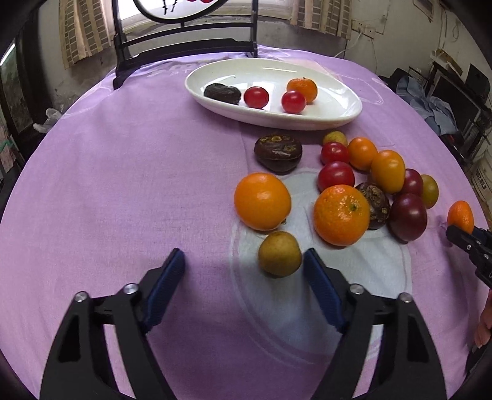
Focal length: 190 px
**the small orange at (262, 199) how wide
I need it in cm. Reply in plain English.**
3.5 cm or so.

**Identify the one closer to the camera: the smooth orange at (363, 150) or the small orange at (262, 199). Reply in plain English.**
Going with the small orange.

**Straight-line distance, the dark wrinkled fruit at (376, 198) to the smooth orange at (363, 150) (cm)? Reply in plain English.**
Just about 5.4 cm.

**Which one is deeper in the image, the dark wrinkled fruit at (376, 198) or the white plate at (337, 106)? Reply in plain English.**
Looks like the white plate.

